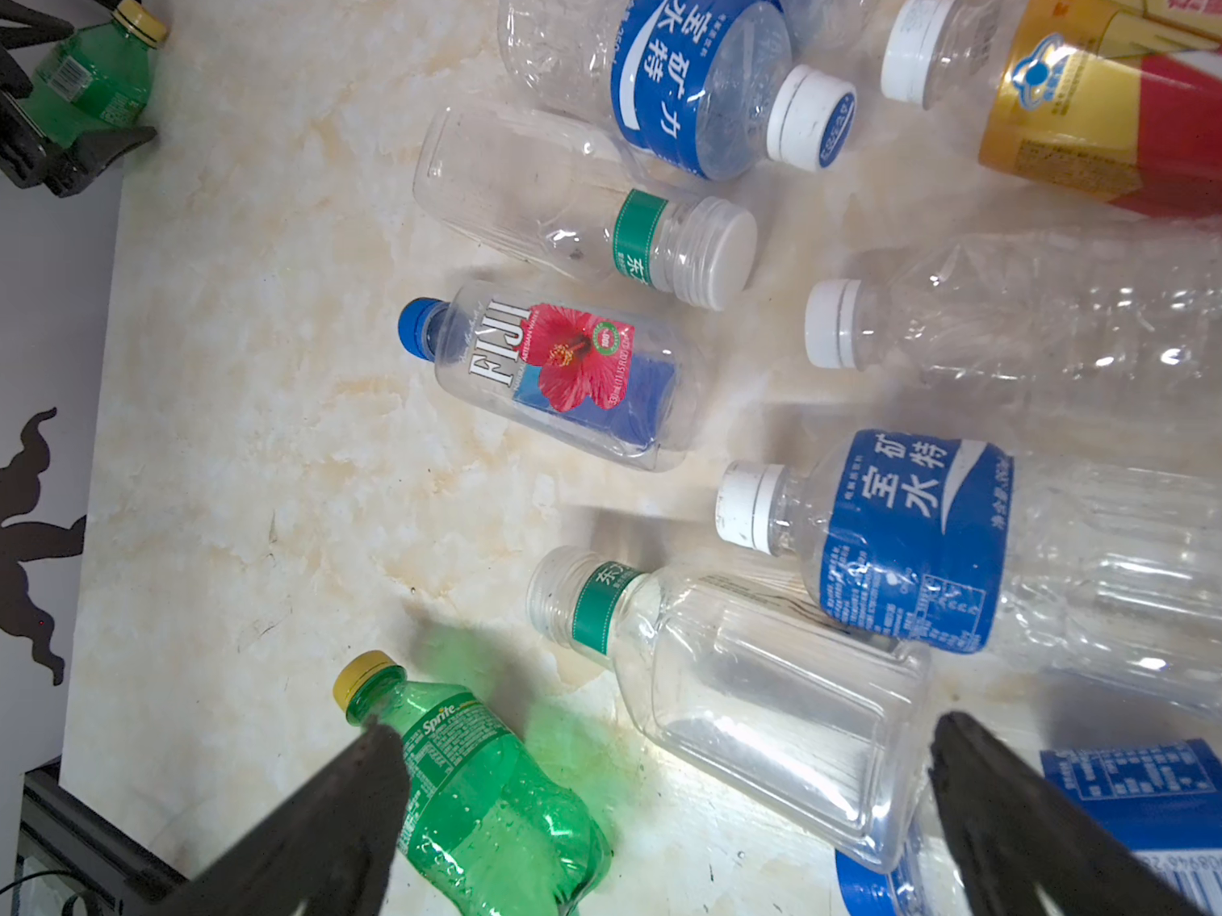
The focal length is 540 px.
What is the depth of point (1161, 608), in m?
0.134
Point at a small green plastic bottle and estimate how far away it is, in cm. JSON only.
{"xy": [499, 835], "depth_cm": 22.8}
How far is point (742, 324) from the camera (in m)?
0.247
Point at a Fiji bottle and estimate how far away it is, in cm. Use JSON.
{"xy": [590, 374], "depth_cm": 22.6}
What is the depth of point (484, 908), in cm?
21.6
